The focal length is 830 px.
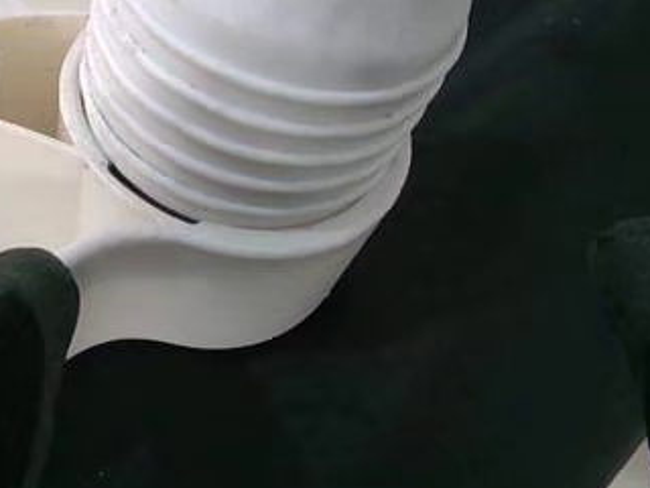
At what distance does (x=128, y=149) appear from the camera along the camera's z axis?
14.0 centimetres

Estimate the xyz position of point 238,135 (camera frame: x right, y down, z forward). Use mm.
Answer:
(-13, -17, 129)

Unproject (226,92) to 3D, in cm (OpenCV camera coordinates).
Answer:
(-1.5, -2.3, 12.4)

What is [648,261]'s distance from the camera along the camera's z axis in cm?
9.0

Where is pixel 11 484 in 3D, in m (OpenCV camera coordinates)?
(-0.029, 0.022, 0.078)

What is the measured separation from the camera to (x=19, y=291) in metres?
0.085

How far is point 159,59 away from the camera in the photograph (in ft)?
0.410

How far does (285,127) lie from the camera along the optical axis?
0.418ft

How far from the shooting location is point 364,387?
206mm

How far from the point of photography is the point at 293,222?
0.152 metres

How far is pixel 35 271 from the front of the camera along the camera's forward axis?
0.090 meters

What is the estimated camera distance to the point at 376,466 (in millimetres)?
196
